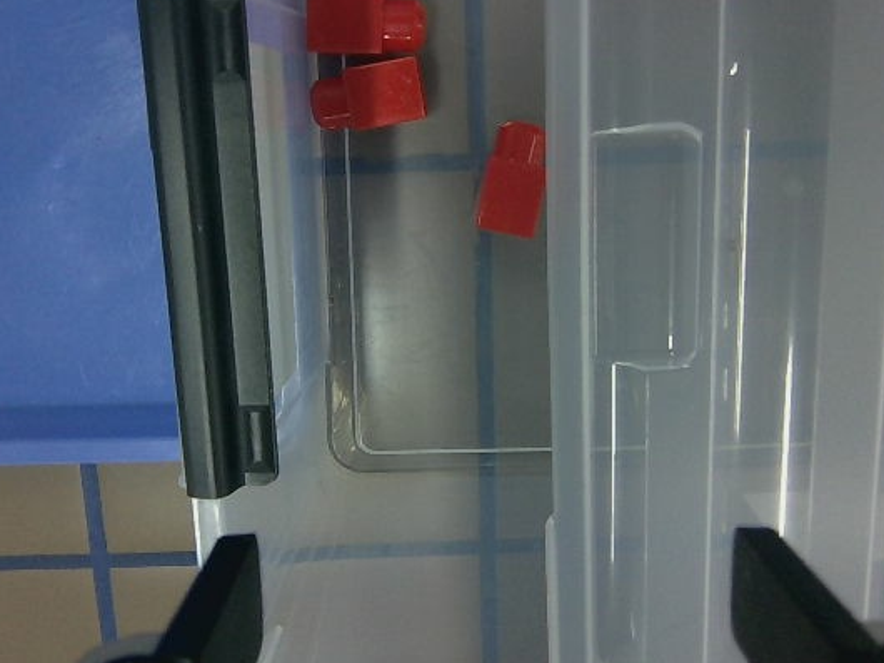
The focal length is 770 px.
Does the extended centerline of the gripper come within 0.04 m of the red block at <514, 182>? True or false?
false

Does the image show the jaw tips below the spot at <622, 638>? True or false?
False.

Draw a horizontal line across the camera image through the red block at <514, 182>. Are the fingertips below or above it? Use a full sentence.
In the camera image, the fingertips are below the red block at <514, 182>.

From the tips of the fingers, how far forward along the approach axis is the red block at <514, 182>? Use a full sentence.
Measured along the approach axis, the fingertips are short of the red block at <514, 182> by 23.8 cm.

